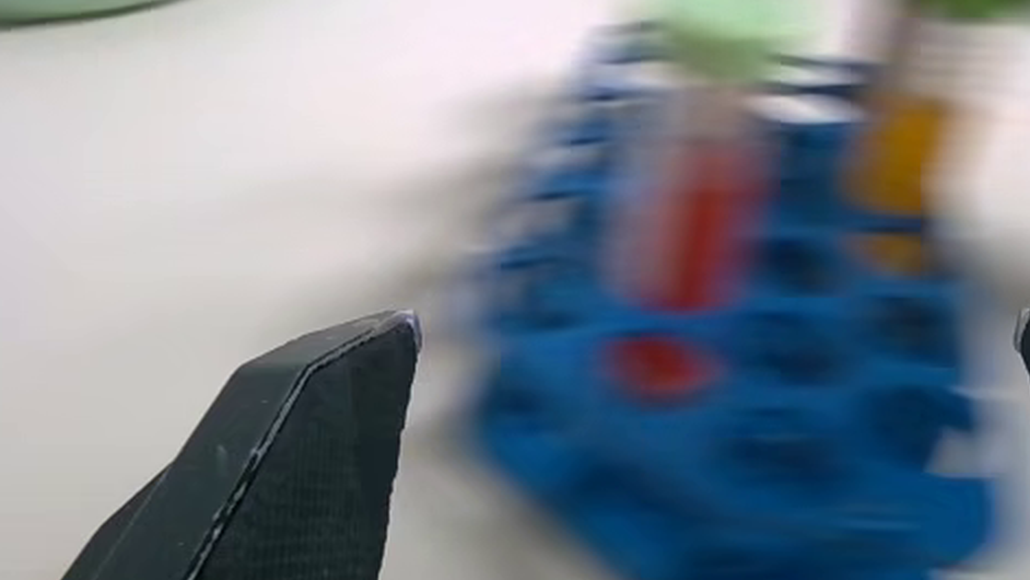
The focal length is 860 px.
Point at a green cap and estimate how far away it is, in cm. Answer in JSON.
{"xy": [724, 27], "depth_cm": 18.8}
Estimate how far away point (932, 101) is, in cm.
26.0
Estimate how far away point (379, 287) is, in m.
0.27
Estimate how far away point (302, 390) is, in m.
0.07
